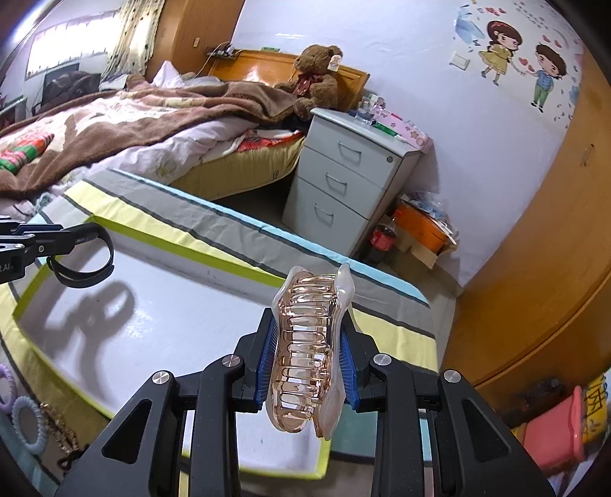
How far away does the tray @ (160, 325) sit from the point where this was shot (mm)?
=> 164
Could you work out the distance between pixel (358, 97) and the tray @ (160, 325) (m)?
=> 1.298
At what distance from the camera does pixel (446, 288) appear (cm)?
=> 119.8
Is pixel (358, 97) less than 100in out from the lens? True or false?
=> True.
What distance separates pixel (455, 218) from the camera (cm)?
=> 104.4
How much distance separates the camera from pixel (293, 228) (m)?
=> 1.122
